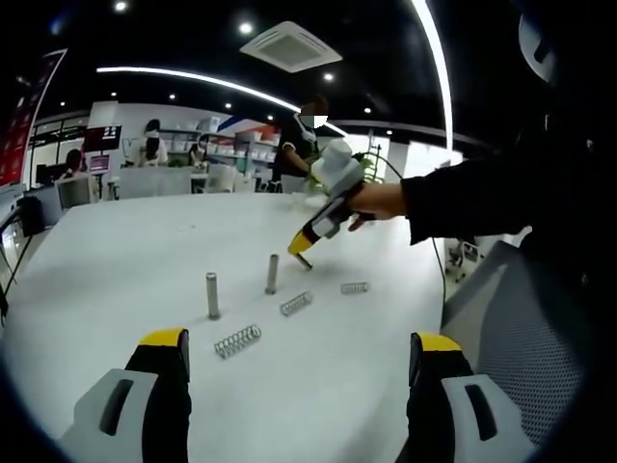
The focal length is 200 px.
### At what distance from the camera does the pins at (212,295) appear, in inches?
7.9 in

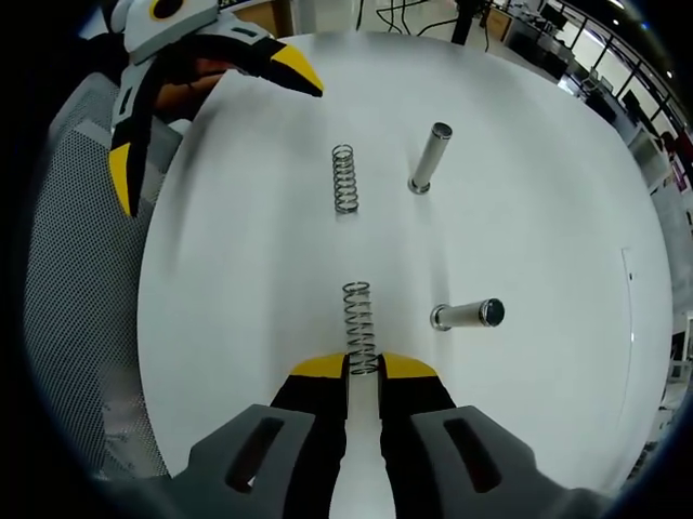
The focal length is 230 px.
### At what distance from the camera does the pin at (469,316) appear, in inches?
3.4 in

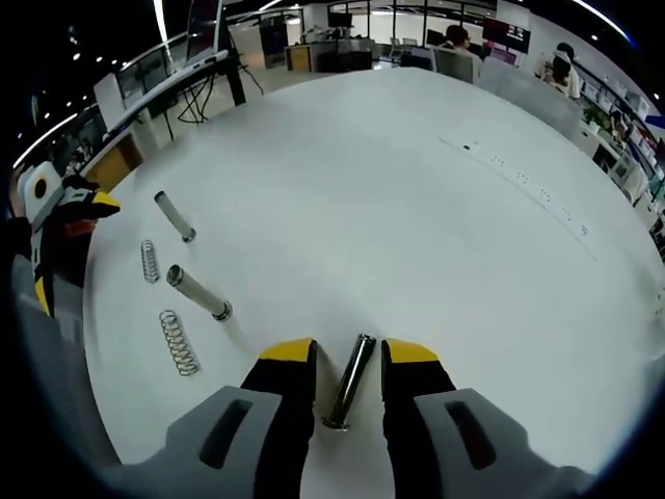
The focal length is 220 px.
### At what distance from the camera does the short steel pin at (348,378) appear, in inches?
4.1 in

